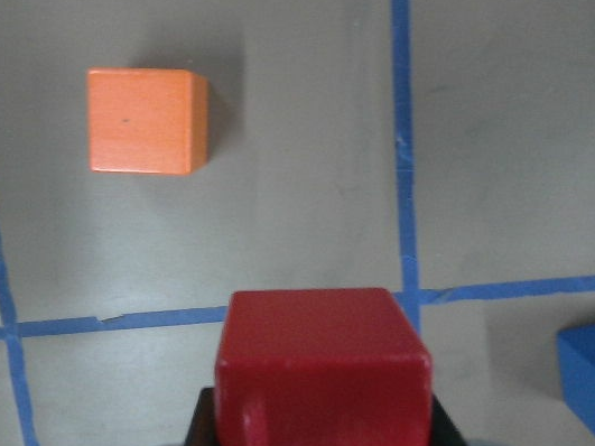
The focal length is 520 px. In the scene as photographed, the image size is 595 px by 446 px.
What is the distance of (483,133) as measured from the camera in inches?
11.60

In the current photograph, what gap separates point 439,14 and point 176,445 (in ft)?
0.989

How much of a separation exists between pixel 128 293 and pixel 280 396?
0.218 meters

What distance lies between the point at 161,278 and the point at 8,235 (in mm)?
94

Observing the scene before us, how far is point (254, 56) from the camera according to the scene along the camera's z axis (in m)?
0.284

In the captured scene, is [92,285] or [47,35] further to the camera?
[92,285]

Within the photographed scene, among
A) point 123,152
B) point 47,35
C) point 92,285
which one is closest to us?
point 123,152

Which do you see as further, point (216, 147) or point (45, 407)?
point (45, 407)

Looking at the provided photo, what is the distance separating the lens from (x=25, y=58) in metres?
0.282

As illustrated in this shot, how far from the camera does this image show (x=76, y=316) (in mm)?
313

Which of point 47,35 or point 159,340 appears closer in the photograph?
point 47,35

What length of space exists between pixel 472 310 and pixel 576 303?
0.061 m

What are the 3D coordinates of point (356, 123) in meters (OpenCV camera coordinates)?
(0.033, -0.055, 0.292)

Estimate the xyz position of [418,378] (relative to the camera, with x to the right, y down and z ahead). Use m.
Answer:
(0.027, 0.035, 0.118)

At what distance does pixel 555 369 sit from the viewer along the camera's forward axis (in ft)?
1.064

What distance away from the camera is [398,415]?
0.119 metres

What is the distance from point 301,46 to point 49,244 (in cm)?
18.6

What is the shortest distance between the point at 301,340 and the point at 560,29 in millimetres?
249

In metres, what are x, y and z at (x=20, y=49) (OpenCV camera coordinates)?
(-0.153, -0.096, 0.281)

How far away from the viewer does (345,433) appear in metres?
0.118

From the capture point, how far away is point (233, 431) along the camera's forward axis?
0.117 metres

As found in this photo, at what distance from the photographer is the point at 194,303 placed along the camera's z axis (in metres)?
0.312

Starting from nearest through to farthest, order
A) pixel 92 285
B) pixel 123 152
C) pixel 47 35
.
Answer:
pixel 123 152 < pixel 47 35 < pixel 92 285
